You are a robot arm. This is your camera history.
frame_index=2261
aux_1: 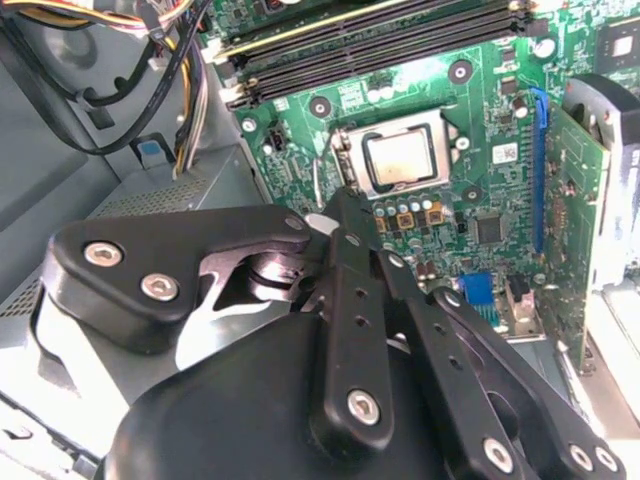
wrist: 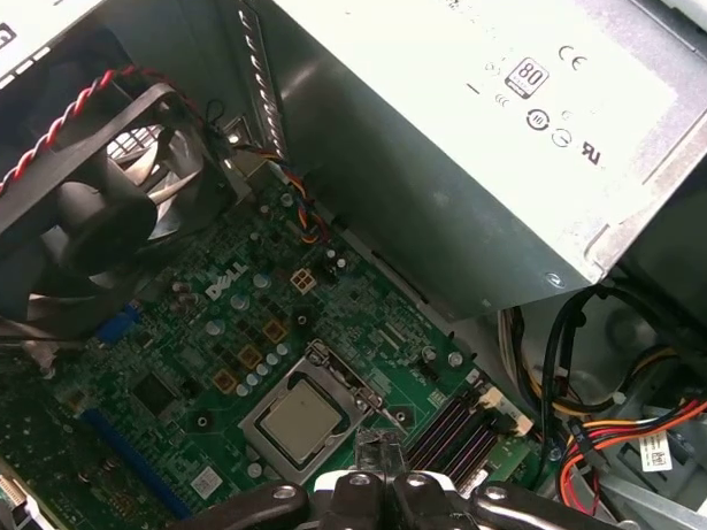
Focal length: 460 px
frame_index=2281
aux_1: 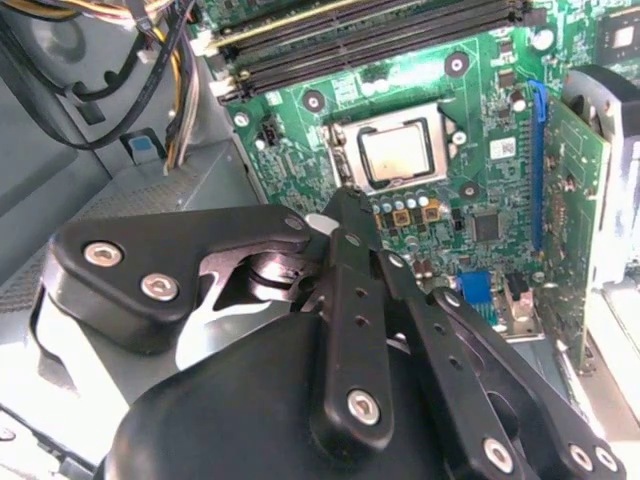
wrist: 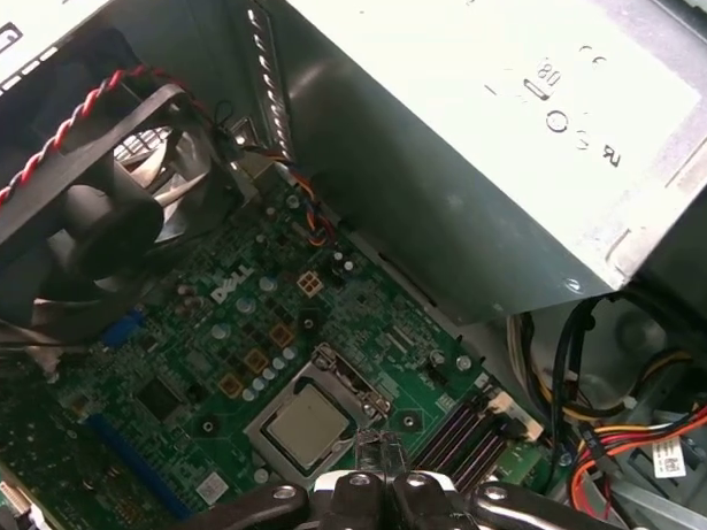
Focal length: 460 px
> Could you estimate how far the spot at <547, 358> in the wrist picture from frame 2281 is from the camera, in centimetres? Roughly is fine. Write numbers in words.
Twenty-six centimetres.
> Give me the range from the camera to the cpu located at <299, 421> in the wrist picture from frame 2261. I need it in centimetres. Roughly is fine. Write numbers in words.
Twenty-four centimetres.
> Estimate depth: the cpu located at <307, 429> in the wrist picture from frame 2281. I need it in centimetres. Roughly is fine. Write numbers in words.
Twenty-four centimetres.
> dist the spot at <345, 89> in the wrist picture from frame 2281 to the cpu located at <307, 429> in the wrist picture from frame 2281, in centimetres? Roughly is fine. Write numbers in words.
Seventeen centimetres.
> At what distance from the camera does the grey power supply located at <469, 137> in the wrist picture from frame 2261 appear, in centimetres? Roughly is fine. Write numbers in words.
Thirteen centimetres.
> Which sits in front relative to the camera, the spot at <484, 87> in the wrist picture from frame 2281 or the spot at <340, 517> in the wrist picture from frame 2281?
The spot at <340, 517> in the wrist picture from frame 2281.
